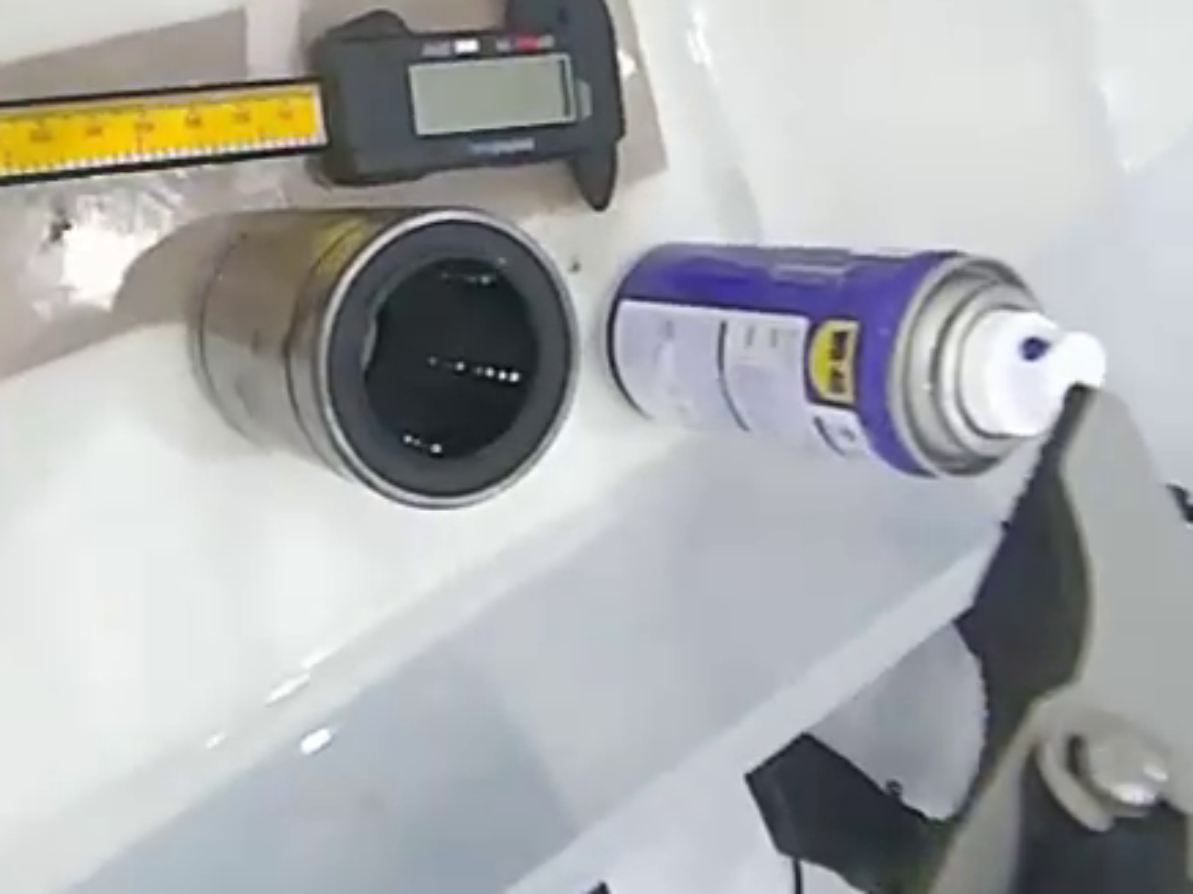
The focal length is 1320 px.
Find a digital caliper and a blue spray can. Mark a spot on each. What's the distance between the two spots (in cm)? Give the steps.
Digital caliper: at (20, 135), depth ~ 24.8 cm
Blue spray can: at (802, 355), depth ~ 25.9 cm
Difference in the image plane ~ 15.6 cm
Depth difference = 25.9 - 24.8 = 1.1 cm
Distance = sqrt(difference in the image plane**2 + depth difference**2) = sqrt(15.6**2 + 1.1**2) = 15.6 cm
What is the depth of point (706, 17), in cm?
33.3
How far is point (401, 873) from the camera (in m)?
0.228
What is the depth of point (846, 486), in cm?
30.5
